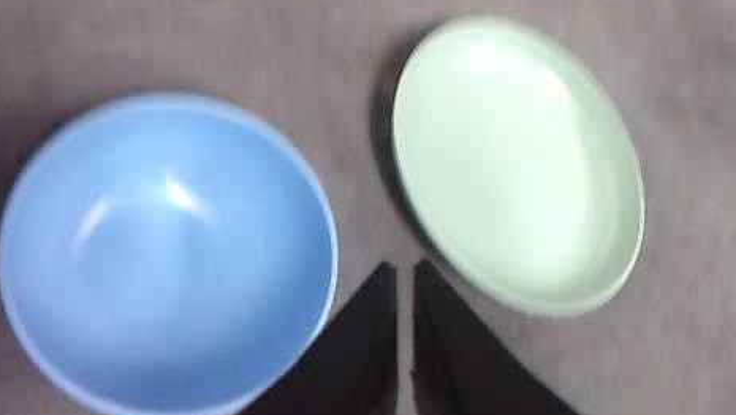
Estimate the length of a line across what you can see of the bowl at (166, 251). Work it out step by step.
Actual size ~ 14.2 cm
Opposite edges: (47, 376), (284, 139)
Size in the image = sqrt((284 - 47)**2 + (376 - 139)**2) = 335 px
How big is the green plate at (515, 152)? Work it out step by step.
Actual size ~ 19.9 cm
Opposite edges: (447, 23), (590, 309)
Size in the image = sqrt((590 - 447)**2 + (309 - 23)**2) = 320 px
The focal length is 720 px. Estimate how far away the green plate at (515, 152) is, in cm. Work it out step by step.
Depth = focal length * actual size / size in the image = 720 * 19.9 / 320 = 44.8 cm
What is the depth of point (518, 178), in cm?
47.3
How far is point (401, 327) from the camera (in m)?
0.39
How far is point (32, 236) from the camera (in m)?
0.29
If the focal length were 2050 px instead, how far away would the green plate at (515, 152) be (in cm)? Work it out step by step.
Depth = focal length * actual size / size in the image = 2050 * 19.9 / 320 = 127.5 cm
